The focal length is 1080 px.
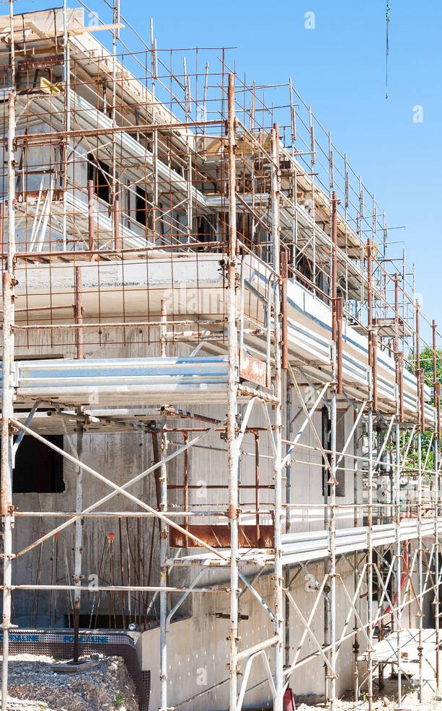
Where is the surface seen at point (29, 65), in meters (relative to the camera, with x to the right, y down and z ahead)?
(-4.44, -6.73, 24.86)

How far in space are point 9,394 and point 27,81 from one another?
1429cm

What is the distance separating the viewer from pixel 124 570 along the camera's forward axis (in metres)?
17.8

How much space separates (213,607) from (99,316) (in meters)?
5.16

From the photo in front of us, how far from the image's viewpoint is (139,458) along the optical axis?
59.1 feet

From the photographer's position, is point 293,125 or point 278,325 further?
point 293,125

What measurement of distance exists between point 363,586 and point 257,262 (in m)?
13.6

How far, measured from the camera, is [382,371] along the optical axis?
889 inches

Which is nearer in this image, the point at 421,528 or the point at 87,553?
the point at 87,553

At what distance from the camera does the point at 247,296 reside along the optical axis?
53.6 feet

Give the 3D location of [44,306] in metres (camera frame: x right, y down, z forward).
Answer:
(-2.86, -0.80, 17.38)

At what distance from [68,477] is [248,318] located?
4.66 metres

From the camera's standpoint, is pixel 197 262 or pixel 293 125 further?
pixel 293 125

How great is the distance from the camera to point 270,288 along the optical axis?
15686 mm

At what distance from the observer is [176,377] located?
13078 mm

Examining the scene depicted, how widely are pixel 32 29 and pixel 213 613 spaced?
1422cm

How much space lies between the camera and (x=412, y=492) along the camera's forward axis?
38558 mm

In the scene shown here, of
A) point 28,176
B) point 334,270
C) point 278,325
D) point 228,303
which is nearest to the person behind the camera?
point 228,303

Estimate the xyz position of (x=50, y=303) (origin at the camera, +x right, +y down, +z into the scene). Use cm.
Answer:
(-270, -83, 1696)

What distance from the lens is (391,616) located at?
2662 cm

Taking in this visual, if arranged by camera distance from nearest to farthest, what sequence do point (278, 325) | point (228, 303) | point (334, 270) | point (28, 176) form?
point (228, 303), point (278, 325), point (334, 270), point (28, 176)

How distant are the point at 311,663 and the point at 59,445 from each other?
8580 millimetres

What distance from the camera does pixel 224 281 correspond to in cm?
1387
